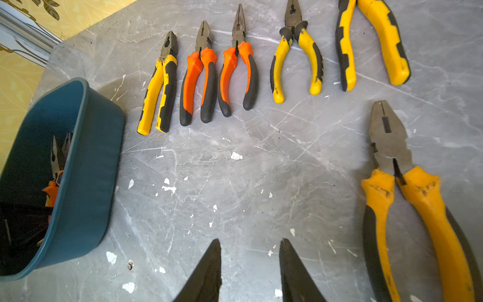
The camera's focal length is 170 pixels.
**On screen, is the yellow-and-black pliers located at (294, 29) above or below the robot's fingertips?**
Above.

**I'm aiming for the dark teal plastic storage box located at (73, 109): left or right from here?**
Left.

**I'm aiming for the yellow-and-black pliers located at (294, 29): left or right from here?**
Right.

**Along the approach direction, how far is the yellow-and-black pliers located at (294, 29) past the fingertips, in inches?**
7.3 in.

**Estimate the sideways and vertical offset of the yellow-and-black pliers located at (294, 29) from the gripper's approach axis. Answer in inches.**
Right: 2.2 in, up: 4.7 in.

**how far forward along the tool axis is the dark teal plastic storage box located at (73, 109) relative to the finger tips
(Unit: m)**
0.230 m.

